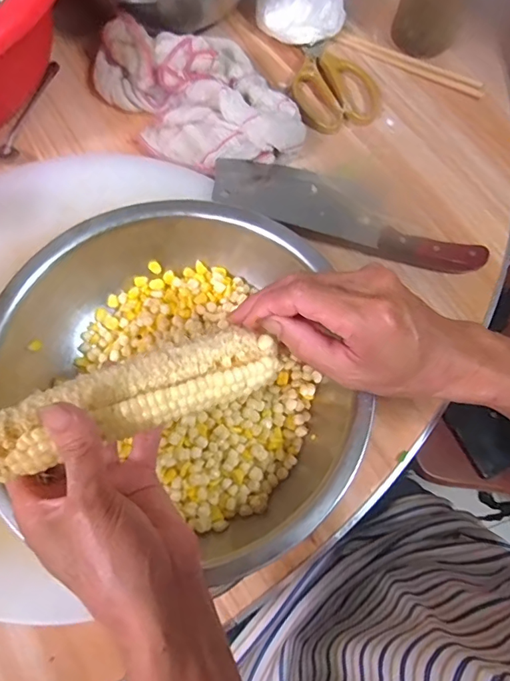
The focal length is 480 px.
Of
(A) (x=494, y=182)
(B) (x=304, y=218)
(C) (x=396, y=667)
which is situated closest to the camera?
(C) (x=396, y=667)

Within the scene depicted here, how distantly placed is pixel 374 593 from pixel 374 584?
0.014 m

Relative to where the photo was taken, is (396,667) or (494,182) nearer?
(396,667)

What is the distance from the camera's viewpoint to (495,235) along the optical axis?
1.709ft

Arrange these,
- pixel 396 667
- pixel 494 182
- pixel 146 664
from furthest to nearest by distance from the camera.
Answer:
1. pixel 494 182
2. pixel 396 667
3. pixel 146 664

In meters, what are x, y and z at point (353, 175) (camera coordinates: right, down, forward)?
(0.109, -0.181, 0.533)

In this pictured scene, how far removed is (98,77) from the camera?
1.815 feet

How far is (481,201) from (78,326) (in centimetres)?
44.4

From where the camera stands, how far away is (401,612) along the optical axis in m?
0.357

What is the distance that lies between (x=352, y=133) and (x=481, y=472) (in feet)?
1.757

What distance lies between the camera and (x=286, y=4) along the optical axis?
0.583 metres

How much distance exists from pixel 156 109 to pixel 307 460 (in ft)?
1.383

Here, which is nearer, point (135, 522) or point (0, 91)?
point (135, 522)

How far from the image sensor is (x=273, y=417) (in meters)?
0.394

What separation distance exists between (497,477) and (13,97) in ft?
2.730

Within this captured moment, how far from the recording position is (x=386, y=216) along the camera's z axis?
0.509m

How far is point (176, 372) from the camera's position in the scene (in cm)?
29.7

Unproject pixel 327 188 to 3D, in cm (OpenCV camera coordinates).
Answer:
(7.7, -16.1, 51.3)

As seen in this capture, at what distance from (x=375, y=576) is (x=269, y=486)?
14.8cm

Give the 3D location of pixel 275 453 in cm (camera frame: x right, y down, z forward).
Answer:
(1.6, 8.9, 38.3)

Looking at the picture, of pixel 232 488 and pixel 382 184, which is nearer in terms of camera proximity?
pixel 232 488

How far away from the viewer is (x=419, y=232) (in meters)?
0.506

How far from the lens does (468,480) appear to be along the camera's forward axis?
74.9 cm
